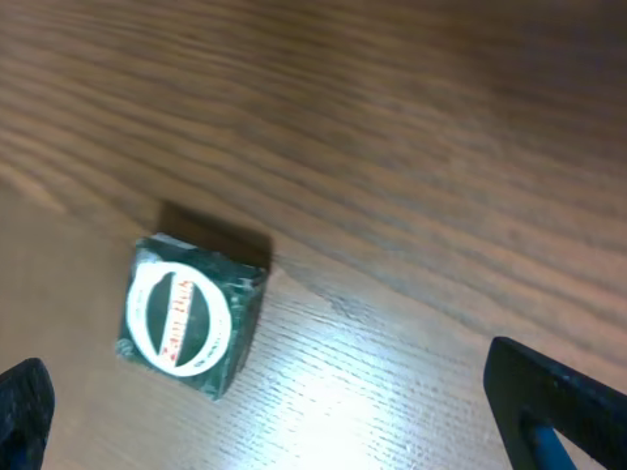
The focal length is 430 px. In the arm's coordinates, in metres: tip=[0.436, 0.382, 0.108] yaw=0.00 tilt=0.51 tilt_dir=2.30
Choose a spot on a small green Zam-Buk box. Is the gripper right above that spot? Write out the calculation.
Small green Zam-Buk box: pixel (196, 293)
Spot straight below the gripper: (340, 295)
Error right in the picture: about -0.061 m
Error up in the picture: about 0.002 m
Picture right, in the arm's axes = (cos(yaw), sin(yaw)) = (cos(0.00), sin(0.00)) = (1.000, 0.000)
Picture up, in the arm's axes = (-sin(yaw), cos(yaw)) = (0.000, 1.000)
Move = error right * picture right + error up * picture up = -0.061 * (1.000, 0.000) + 0.002 * (0.000, 1.000) = (-0.061, 0.002) m
Goal = tip + move = (0.436, 0.382) + (-0.061, 0.002) = (0.375, 0.384) m
Distance to move = sqrt((-0.061)^2 + 0.002^2) = 0.061 m
Lined up (within 0.02 m)? 0.061 >= 0.02, so no
